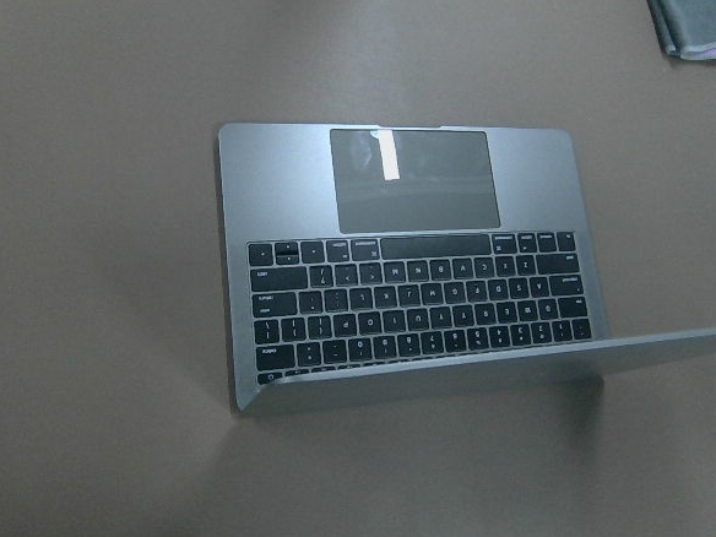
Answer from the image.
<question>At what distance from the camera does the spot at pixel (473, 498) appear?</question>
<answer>Maybe 425 millimetres.</answer>
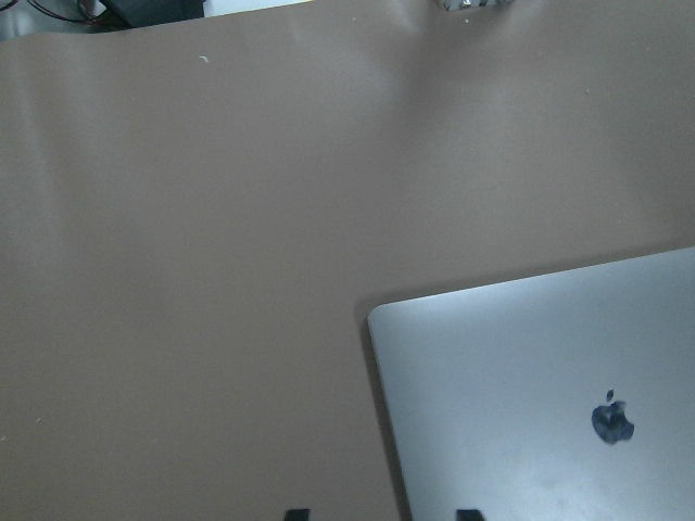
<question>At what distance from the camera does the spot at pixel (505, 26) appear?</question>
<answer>Maybe 419 millimetres.</answer>
